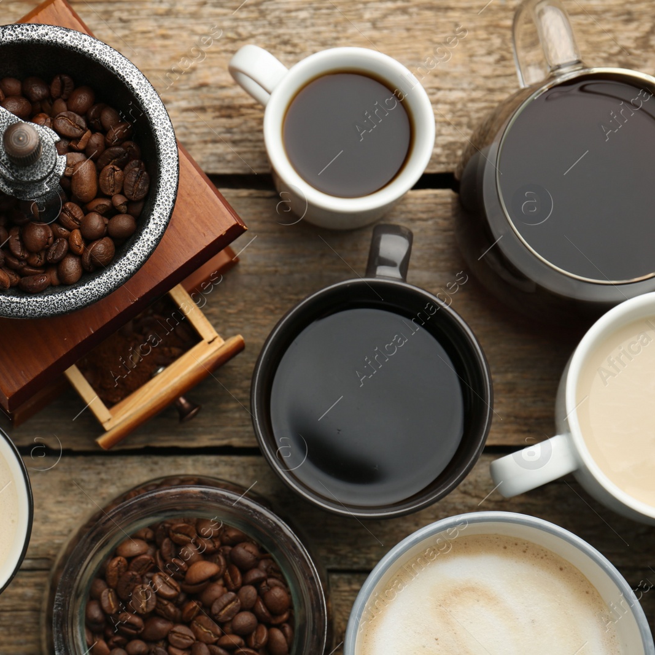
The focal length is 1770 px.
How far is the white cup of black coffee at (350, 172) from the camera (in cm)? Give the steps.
Opposite edges: (230, 61), (425, 168)
Real span ≈ 8.8 cm
Span in the image = sqrt((425 - 230)^2 + (168 - 61)^2) = 222 px
Distance from the camera = focal length * real span / span in the image = 1770 * 8.8 / 222 = 70.2 cm
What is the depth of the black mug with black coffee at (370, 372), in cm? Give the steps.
Opposite edges: (285, 485), (457, 314)
Real span ≈ 9.6 cm
Span in the image = sqrt((457 - 285)^2 + (485 - 314)^2) = 243 px
Distance from the camera = focal length * real span / span in the image = 1770 * 9.6 / 243 = 69.9 cm
